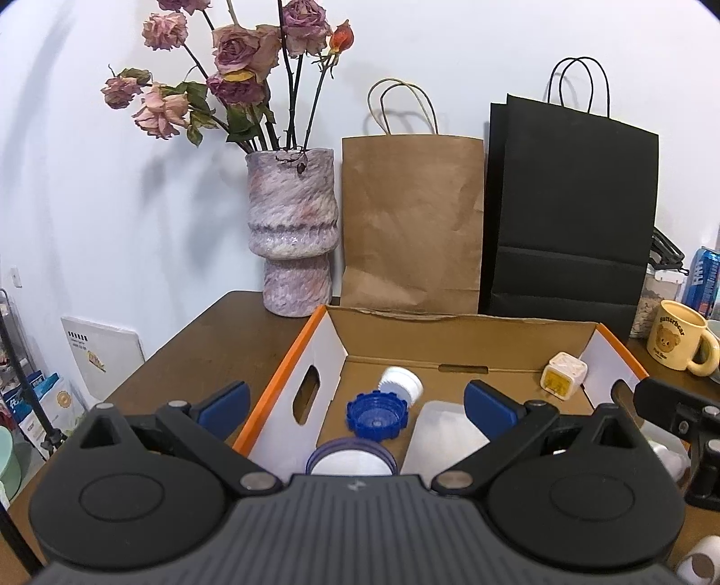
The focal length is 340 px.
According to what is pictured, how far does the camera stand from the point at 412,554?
40 mm

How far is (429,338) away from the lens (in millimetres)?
365

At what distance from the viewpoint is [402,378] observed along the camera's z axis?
302mm

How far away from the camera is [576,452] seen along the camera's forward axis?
6.0 centimetres

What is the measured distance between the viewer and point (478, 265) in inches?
17.97

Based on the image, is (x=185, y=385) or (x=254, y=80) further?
(x=185, y=385)

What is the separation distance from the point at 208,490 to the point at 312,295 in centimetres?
44.4

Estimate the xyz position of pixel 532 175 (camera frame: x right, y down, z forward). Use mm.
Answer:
(221, -158, 364)

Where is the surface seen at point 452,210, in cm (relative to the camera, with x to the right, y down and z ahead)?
(13.1, -12.3, 43.9)

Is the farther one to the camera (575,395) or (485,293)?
(485,293)

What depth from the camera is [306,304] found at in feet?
1.61

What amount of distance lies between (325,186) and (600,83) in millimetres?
504

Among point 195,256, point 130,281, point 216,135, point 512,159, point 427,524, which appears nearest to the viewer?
point 427,524

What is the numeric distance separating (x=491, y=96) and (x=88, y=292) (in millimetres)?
1063

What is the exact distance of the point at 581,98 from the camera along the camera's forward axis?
15.15 inches

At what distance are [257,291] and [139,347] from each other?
440 mm

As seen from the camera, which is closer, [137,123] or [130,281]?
[137,123]

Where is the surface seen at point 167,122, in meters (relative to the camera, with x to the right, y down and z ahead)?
(-0.230, -0.215, 0.316)

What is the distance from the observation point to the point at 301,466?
0.770 feet

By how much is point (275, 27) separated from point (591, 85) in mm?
473

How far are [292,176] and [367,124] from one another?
167mm

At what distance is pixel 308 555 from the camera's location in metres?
0.04

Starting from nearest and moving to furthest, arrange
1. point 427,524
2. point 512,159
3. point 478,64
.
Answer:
point 427,524 → point 512,159 → point 478,64
